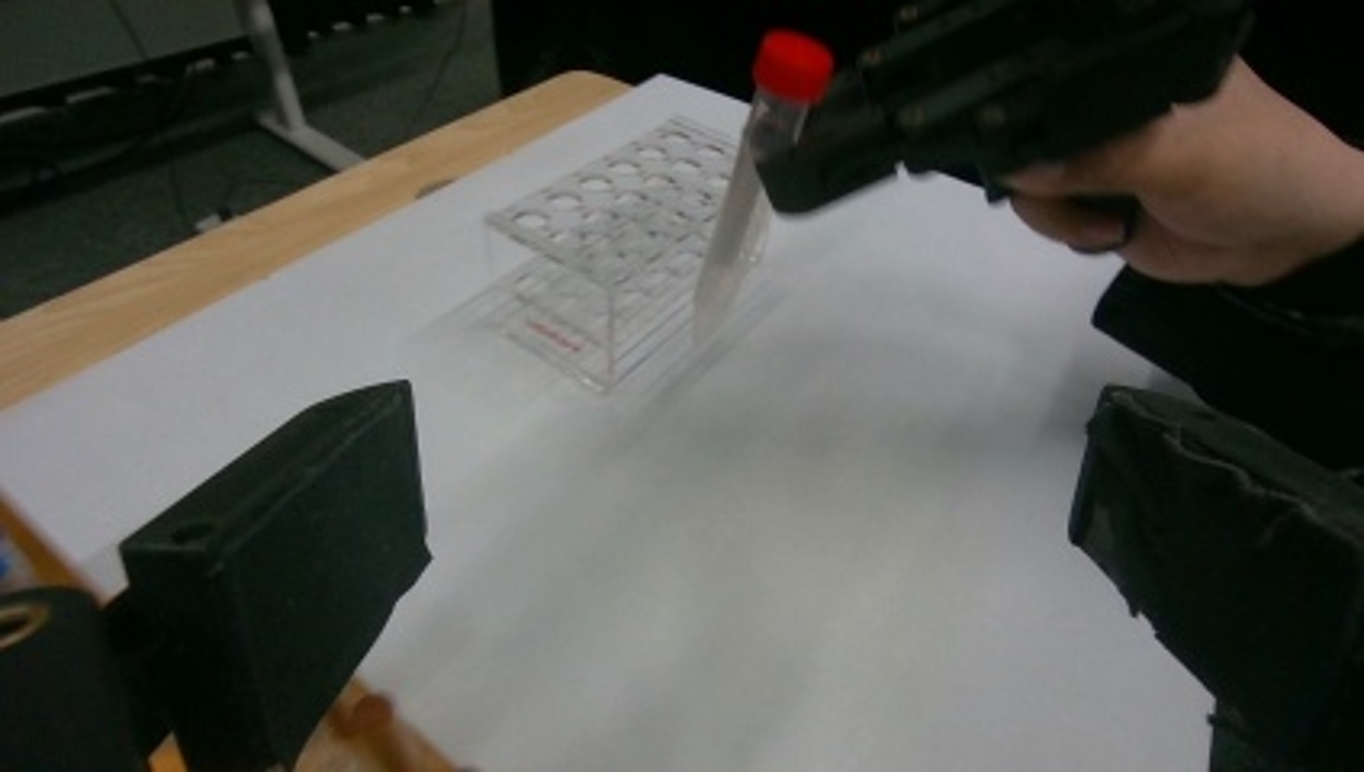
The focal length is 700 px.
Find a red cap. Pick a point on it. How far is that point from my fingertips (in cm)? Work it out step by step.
Where the fingertips would meet: at (741, 433), depth ≈ 11.4 cm
Red cap: at (792, 69), depth ≈ 19.6 cm
Forward = object depth - fingertip depth = 19.6 - 11.4 = 8.2 cm
Right of the fingertips ≈ 2.2 cm
Down from the fingertips ≈ -9.7 cm
Straight-line distance = √(forward² + right² + down²) = √(8.2² + 2.2² + (-9.7)²) = 12.9 cm
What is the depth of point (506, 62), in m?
1.517
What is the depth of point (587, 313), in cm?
33.7
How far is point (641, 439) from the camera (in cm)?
34.1
